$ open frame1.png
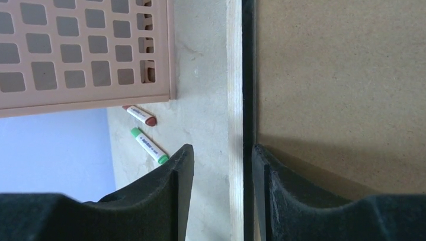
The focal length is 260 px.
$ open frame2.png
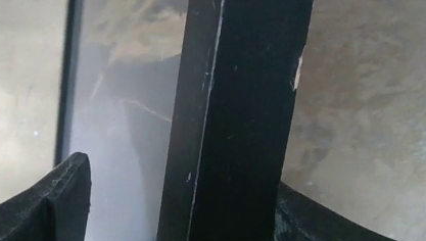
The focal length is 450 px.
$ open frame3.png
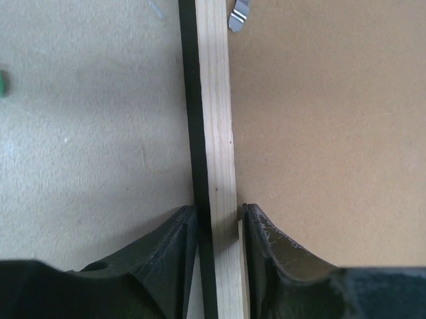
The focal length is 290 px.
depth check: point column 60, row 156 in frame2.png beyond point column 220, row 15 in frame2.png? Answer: yes
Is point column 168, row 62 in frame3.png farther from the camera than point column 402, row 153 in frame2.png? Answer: no
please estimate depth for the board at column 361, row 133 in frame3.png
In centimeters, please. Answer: about 20.3 centimetres
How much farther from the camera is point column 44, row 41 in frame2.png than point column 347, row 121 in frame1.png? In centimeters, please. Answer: 31.0 centimetres
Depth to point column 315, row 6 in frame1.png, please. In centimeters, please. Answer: about 11.2 centimetres
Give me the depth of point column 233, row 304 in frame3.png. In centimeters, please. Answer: about 16.8 centimetres
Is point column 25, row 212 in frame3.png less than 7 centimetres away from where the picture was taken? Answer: no
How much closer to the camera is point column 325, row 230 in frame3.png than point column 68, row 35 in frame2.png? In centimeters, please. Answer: 20.5 centimetres
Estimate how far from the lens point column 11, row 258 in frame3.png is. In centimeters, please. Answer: about 12.6 centimetres
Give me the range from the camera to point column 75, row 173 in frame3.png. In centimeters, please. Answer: about 12.9 centimetres
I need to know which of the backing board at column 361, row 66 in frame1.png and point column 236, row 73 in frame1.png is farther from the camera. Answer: point column 236, row 73 in frame1.png
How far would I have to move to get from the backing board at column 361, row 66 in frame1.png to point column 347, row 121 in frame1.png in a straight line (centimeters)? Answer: about 2.4 centimetres
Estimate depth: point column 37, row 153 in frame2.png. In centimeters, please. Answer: about 44.0 centimetres
